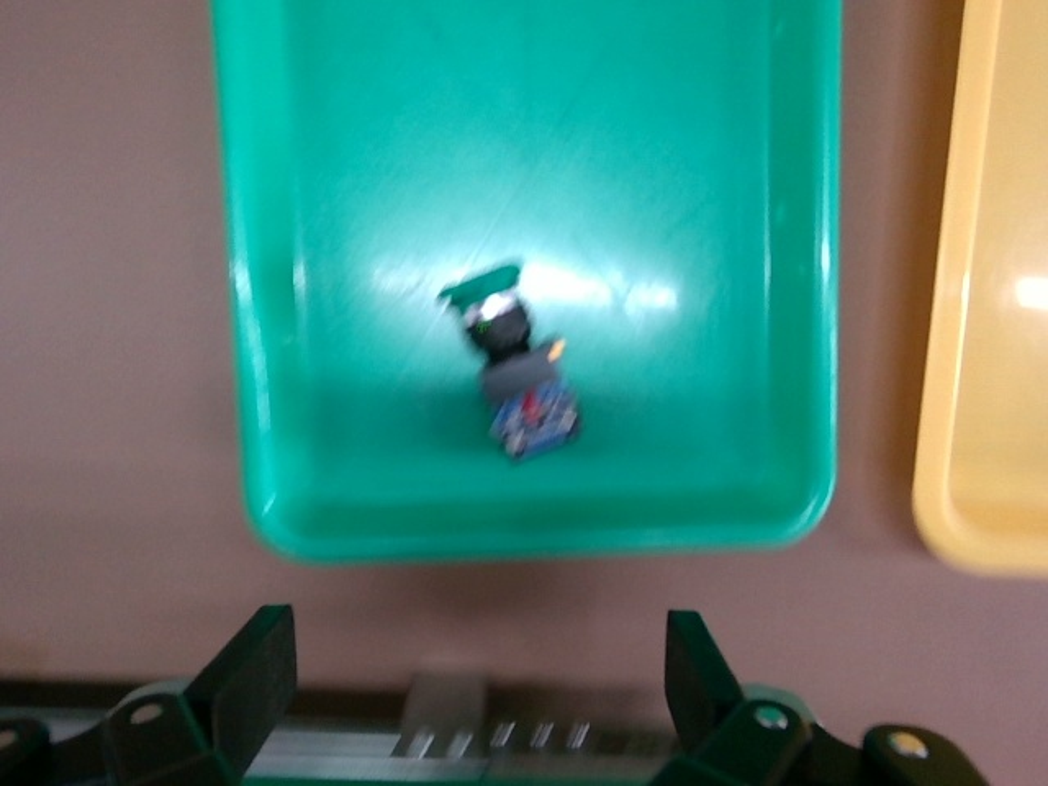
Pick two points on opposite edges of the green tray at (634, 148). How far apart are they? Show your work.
Real span: about 24.9 cm
Edge pixels: (231, 280), (834, 280)
Apparent span = 834 - 231 = 603 px
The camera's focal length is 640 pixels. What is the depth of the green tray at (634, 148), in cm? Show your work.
Depth = focal length * real span / apparent span = 640 * 24.9 / 603 = 26.4 cm
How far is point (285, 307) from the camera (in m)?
0.28
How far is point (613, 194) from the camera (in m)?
0.28
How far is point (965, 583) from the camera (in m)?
0.30
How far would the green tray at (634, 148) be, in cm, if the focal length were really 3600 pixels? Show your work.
Depth = focal length * real span / apparent span = 3600 * 24.9 / 603 = 148.7 cm
